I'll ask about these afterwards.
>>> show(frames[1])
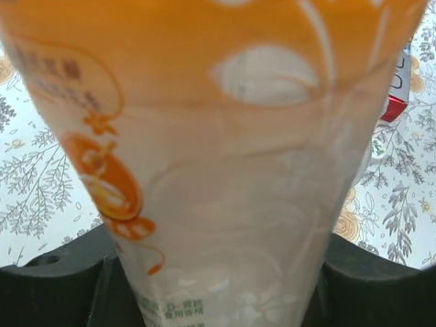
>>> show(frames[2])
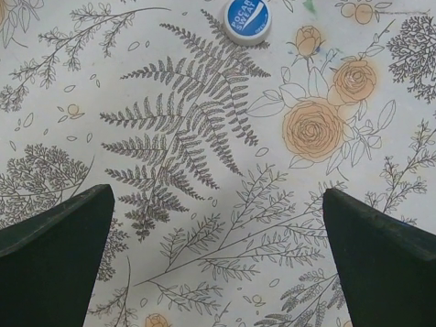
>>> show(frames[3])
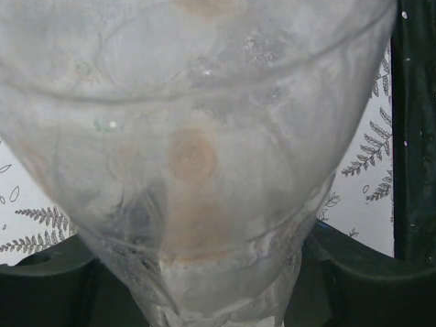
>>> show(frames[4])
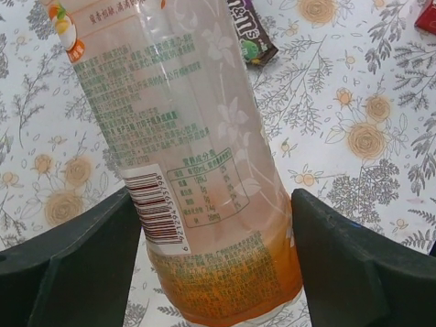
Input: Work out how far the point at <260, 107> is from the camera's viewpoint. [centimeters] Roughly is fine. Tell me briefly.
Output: Somewhere near 39 centimeters.
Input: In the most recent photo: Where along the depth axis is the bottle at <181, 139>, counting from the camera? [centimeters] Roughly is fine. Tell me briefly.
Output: I'd say 11 centimeters.
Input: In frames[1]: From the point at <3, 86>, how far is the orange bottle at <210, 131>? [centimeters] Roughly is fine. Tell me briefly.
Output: About 42 centimeters apart.
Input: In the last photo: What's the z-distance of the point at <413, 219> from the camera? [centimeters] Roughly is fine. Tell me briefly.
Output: Roughly 37 centimeters from the viewpoint.
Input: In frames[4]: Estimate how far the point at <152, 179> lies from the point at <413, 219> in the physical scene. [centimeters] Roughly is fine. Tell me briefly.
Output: Roughly 34 centimeters.
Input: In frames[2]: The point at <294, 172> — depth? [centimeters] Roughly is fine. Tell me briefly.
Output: 24 centimeters.
